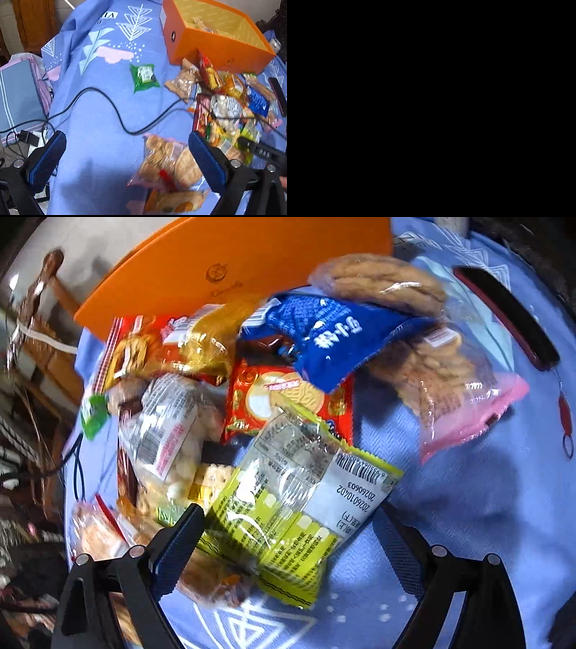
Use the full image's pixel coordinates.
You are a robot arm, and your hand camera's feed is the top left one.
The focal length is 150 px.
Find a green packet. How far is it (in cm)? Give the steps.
Pixel: (144, 77)
Edges: (141, 65), (147, 89)
Apparent span = √((147 − 141)² + (89 − 65)²) = 25 px
Actual span ≈ 5.1 cm
Distance = focal length × actual span ÷ apparent span = 150 × 5.1 ÷ 25 = 30.6 cm
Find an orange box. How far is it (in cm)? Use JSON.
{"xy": [213, 40], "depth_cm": 26.4}
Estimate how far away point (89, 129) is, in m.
0.262
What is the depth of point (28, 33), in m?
0.521
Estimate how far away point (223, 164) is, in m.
0.063
